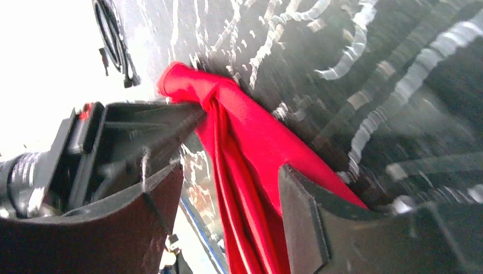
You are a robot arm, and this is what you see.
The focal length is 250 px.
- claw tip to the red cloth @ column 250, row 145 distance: 2.9 centimeters
